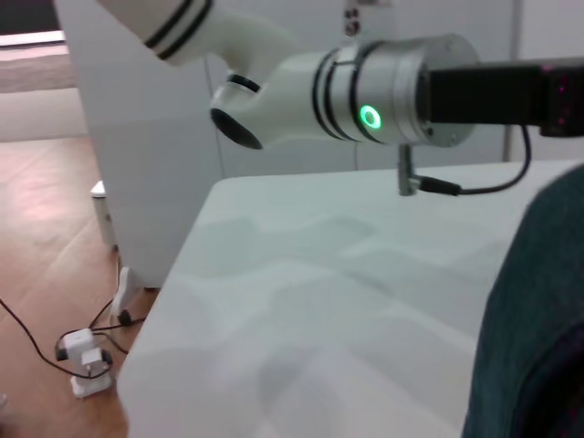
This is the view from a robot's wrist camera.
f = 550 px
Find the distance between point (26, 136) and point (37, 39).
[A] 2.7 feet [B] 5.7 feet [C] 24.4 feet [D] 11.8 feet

[B]

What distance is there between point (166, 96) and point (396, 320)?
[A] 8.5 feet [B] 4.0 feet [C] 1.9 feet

[B]

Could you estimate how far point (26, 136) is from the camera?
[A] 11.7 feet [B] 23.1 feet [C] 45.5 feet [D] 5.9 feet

[A]

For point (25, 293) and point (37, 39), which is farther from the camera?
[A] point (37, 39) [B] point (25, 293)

[A]

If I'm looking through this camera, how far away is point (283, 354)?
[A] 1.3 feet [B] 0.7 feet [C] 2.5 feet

[A]

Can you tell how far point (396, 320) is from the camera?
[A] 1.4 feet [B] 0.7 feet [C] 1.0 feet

[A]

